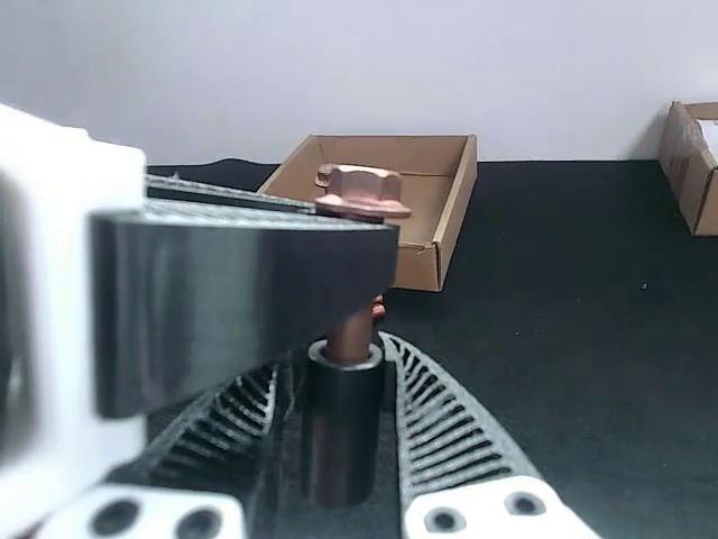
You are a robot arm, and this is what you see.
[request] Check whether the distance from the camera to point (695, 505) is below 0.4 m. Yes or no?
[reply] Yes
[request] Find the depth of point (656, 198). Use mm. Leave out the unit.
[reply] 391
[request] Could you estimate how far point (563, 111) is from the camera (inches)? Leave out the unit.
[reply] 17.1
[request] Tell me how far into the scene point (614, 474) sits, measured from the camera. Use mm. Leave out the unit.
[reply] 225
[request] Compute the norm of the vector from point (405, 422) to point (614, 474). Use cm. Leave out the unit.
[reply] 17.1
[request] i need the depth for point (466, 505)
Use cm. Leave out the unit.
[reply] 7.6
